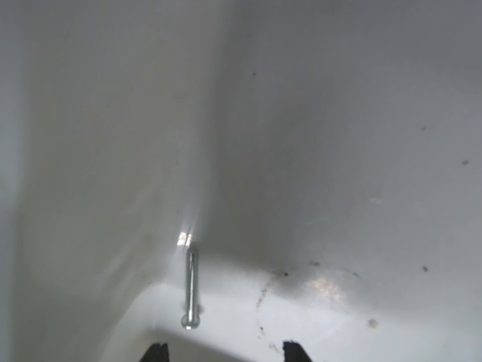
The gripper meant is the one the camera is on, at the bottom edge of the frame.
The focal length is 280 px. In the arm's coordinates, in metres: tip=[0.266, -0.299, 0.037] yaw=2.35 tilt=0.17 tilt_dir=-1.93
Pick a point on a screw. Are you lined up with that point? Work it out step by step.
Screw: at (190, 320)
Going straight down, the gripper lands at: (236, 307)
Offset right in the picture ≈ -0.020 m
Offset up in the picture ≈ -0.009 m
Picture right, in the arm's axes = (cos(yaw), sin(yaw)) = (cos(2.35), sin(2.35)) = (-0.703, 0.711)
Picture up, in the arm's axes = (-sin(yaw), cos(yaw)) = (-0.711, -0.703)
Move = offset right * picture right + offset up * picture up = -0.020 * (-0.703, 0.711) + (-0.009) * (-0.711, -0.703) = (0.020, -0.008) m
New position = tip + move = (0.266, -0.299) + (0.020, -0.008) = (0.286, -0.307) m
Length of the move = sqrt(0.020^2 + (-0.008)^2) = 0.022 m
Lined up (within 0.02 m)? 0.022 >= 0.02, so no
